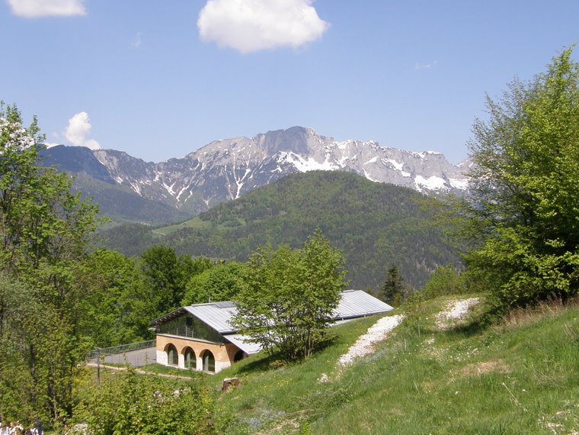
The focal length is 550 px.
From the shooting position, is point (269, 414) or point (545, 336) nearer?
point (545, 336)

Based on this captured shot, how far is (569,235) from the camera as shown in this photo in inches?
746

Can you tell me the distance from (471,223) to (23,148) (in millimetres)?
22117

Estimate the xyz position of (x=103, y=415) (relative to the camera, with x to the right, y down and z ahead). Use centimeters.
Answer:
(-322, 342, 938)

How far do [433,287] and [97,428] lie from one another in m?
64.2

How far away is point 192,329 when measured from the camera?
52040 millimetres

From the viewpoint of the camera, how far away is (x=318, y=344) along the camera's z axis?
3135 cm

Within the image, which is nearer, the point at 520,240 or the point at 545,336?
the point at 545,336

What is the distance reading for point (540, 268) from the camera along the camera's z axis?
60.5 feet

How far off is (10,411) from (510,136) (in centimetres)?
2301

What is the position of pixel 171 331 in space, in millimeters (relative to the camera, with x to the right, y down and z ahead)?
(-11806, 11423, 54593)

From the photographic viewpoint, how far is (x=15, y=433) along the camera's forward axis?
17.4 metres

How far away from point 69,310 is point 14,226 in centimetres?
532

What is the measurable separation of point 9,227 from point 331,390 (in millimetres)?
18796

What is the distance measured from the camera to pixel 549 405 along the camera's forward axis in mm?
10222

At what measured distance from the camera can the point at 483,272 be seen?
72.0ft

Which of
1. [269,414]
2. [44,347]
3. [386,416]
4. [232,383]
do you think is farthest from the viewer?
[232,383]

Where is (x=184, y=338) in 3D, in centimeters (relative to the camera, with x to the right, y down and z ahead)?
(-1001, 1154, 5205)

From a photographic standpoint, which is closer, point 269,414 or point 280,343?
point 269,414

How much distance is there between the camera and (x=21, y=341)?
2306cm

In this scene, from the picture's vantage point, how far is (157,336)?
5592cm

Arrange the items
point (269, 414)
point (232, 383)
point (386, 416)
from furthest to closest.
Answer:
point (232, 383), point (269, 414), point (386, 416)

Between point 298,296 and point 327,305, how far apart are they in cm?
167
